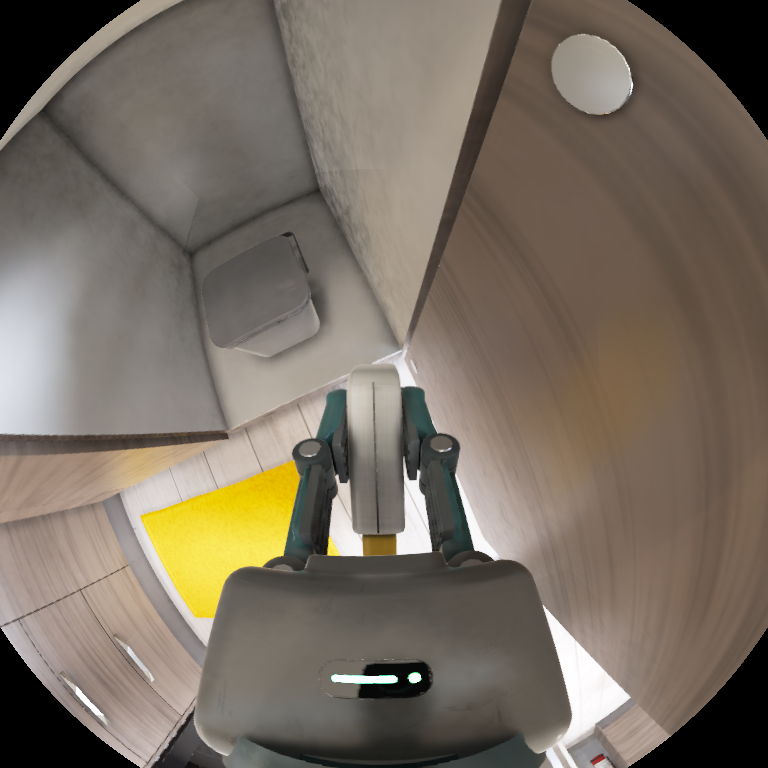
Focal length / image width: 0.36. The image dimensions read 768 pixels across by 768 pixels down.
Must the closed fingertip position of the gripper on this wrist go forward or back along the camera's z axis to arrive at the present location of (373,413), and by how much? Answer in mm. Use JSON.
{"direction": "back", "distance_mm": 20}

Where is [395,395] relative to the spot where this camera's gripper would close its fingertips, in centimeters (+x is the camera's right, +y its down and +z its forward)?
(0.9, -1.5, -1.7)

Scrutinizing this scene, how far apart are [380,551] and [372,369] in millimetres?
86

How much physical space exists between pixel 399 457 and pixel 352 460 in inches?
0.79

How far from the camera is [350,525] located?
0.739 meters

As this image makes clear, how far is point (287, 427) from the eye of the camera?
2.533ft

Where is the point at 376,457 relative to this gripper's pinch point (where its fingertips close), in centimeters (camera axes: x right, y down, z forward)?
(0.1, 1.1, -2.3)

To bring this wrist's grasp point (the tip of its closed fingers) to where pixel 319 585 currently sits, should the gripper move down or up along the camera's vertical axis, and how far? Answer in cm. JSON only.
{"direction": "down", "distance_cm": 2.1}

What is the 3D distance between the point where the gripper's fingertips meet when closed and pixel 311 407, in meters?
0.680

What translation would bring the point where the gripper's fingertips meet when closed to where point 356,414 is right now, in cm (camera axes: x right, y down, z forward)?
(-0.8, -0.6, -1.8)

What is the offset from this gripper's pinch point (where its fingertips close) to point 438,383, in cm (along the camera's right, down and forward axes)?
(9.3, -2.0, 30.7)

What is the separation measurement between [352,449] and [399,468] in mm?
22

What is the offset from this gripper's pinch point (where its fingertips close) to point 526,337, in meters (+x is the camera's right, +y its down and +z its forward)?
(0.097, -0.050, 0.026)

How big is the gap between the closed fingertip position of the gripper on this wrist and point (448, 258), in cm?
16.0

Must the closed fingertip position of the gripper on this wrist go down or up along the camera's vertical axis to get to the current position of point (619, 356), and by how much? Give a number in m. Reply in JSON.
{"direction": "up", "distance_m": 0.032}

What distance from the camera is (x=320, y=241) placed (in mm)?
689

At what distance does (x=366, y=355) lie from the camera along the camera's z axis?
2.133ft

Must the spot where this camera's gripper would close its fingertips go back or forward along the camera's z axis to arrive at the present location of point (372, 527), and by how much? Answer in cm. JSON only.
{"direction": "back", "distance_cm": 2.7}

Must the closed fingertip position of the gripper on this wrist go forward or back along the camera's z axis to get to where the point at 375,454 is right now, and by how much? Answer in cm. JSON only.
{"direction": "back", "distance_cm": 2.3}

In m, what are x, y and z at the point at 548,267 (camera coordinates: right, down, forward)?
(0.083, -0.059, 0.113)
